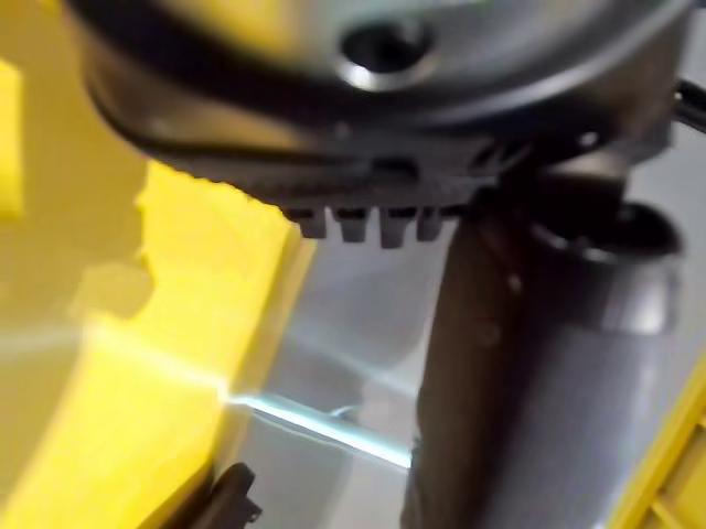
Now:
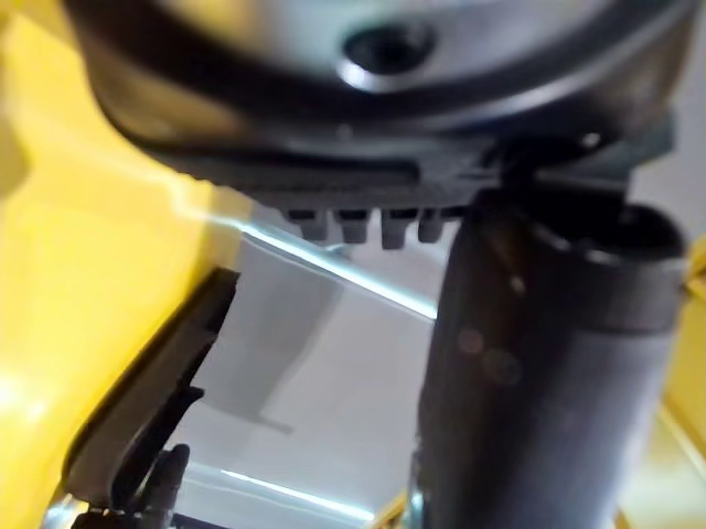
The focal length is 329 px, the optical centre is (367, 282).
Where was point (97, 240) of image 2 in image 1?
[164, 478]
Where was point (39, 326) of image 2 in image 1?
out of view
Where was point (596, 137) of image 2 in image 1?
on the gripper
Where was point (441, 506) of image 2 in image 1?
on the gripper
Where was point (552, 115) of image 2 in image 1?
on the gripper
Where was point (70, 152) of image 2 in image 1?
[166, 423]
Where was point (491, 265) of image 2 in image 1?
on the gripper
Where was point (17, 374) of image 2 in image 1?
out of view
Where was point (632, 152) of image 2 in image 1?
on the gripper
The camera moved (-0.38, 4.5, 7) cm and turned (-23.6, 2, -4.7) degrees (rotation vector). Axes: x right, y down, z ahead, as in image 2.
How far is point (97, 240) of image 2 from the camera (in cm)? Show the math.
In image 1: (164, 478)
Lens distortion: small
Corrected for the turn = (164, 478) rotated by (23.6, -2, 4.7) degrees = (167, 311)
Shift in y = 311 − 240 = 71 px
Pixels from centre = 311 − 282 = 29 px
Depth = (focal length × move down − pixels from centre × move ahead) / shift = (329 × 4.5 − 29 × 7) / 71 = (1480.5 − 203) / 71 = 1277.5 / 71 = 18.0 cm
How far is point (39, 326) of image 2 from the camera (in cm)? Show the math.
In image 1: out of view, so can't triangulate
Estimated depth ≈ 16.9 cm
